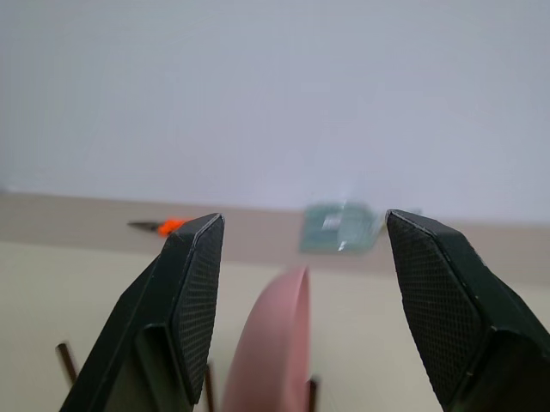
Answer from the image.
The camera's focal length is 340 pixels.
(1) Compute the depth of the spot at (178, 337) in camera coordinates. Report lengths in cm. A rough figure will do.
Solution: 6 centimeters.
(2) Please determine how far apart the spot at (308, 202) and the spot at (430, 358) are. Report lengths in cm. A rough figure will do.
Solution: 57 centimeters.
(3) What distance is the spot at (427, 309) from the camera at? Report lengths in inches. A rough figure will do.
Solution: 3 inches.
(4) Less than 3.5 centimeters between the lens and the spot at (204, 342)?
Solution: No.
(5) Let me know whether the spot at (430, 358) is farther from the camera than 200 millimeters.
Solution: No.
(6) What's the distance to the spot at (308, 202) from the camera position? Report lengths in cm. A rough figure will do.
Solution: 64 centimeters.
